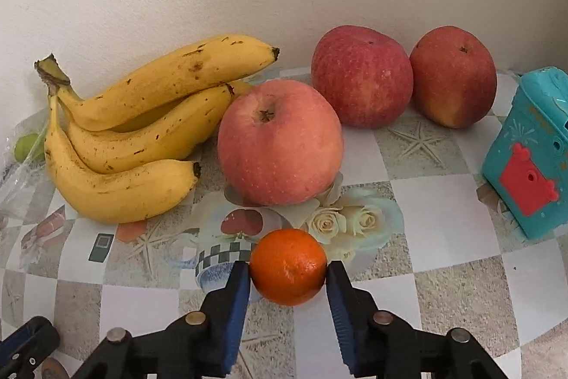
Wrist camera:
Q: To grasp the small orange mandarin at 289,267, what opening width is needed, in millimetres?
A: I'd estimate 36 millimetres.
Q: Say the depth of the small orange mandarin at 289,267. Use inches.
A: It's about 4.4 inches away.
